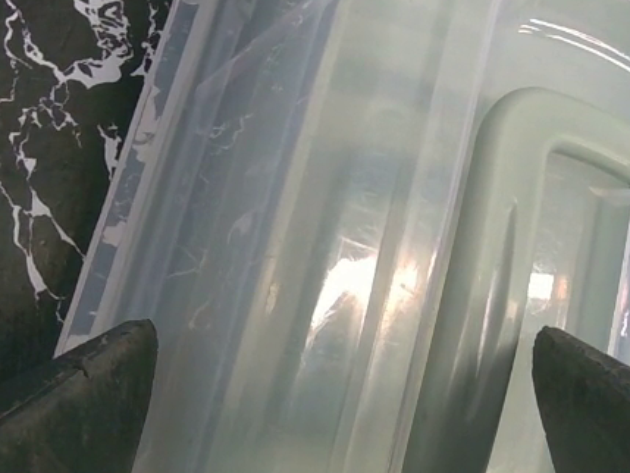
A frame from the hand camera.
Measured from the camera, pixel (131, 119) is 13 in away.
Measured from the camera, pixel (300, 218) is 5 in away.
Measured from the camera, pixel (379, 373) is 5 in away.
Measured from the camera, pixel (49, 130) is 12 in away.
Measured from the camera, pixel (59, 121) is 12 in away.
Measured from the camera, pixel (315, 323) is 5 in away.
